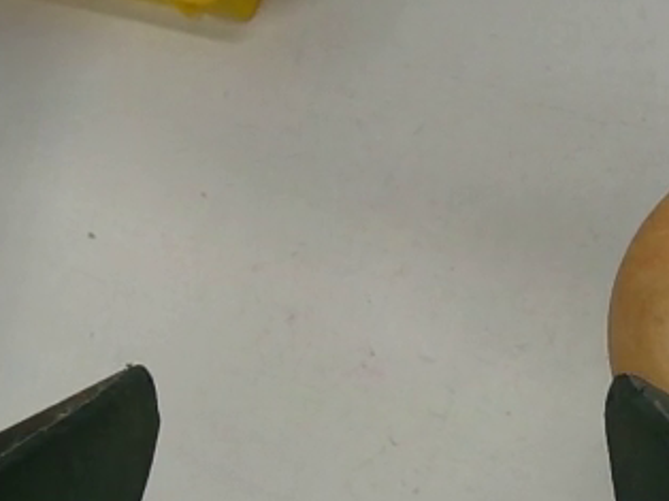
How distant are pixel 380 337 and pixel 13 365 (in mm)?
316

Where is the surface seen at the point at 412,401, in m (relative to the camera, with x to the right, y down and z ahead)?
(0.048, 0.093, 0.506)

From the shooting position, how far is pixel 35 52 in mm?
765

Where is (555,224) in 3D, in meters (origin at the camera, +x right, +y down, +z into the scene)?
(0.133, -0.015, 0.495)

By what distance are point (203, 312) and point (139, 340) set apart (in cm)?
5.7

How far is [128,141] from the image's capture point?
2.236ft

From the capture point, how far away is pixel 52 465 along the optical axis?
110 millimetres

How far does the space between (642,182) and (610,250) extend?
0.147 feet

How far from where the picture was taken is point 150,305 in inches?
24.58

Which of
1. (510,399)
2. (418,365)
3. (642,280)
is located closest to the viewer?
(642,280)

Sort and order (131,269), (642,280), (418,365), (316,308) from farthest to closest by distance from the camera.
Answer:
1. (131,269)
2. (316,308)
3. (418,365)
4. (642,280)

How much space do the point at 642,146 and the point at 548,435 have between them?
0.589 ft

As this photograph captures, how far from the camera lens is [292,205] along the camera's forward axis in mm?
590

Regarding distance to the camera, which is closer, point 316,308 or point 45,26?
point 316,308

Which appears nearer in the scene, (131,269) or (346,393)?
(346,393)

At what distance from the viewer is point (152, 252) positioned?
2.092 feet

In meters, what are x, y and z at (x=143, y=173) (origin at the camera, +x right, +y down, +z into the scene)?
(-0.145, -0.058, 0.664)

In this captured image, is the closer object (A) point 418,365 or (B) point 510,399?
(B) point 510,399

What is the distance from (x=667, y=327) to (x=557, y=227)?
10.51 inches

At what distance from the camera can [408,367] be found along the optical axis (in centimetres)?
51.4

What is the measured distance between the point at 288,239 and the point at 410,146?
105mm

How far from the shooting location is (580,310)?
47.3cm

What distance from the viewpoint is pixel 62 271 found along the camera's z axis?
2.218ft
